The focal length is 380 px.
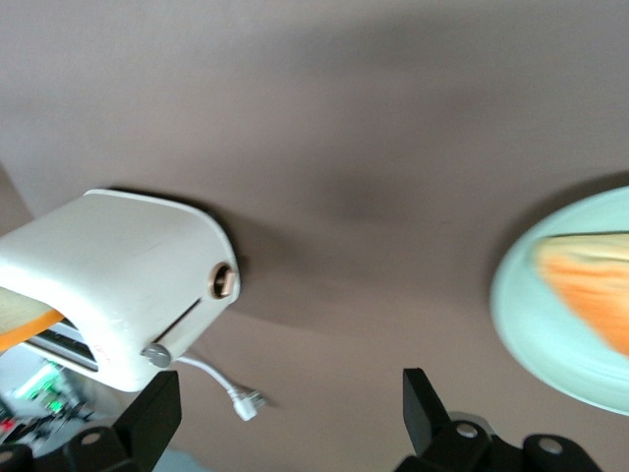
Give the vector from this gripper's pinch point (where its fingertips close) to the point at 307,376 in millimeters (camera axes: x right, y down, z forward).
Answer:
(-6, 130, 342)

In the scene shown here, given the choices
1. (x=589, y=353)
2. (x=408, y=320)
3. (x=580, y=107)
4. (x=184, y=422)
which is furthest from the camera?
(x=184, y=422)

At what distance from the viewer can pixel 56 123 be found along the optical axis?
0.45 metres

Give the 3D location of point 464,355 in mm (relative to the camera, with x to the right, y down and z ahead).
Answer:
(142, 116, 368)

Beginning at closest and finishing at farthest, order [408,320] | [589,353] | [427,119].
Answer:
[427,119] < [589,353] < [408,320]

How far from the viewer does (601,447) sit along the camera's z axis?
0.36 m

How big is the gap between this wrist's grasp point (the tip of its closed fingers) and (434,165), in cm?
19.5

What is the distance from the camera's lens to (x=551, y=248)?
258 mm

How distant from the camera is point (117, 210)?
40.3 cm

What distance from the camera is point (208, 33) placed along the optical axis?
30.8 centimetres

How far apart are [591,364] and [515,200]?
155mm

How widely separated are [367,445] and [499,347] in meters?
0.28

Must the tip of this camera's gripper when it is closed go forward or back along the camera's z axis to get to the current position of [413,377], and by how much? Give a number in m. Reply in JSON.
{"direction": "back", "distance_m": 0.026}

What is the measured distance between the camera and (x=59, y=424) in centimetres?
103.3

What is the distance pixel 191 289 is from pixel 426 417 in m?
0.30

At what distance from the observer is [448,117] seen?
10.41 inches

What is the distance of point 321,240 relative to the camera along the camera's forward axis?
0.37 metres

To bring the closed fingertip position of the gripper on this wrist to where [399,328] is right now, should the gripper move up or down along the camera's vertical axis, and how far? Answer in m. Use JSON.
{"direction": "down", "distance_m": 0.041}

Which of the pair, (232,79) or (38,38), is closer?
(232,79)

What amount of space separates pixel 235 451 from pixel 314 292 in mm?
507

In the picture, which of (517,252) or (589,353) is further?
(589,353)

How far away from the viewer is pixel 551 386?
34.5cm

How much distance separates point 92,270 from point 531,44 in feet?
1.18

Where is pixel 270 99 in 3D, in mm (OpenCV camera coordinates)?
(-40, -114, 315)

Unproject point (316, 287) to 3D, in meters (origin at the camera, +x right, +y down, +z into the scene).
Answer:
(-0.002, 0.054, 0.405)

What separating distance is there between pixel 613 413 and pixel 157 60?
51.6cm

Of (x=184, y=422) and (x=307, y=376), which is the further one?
(x=184, y=422)
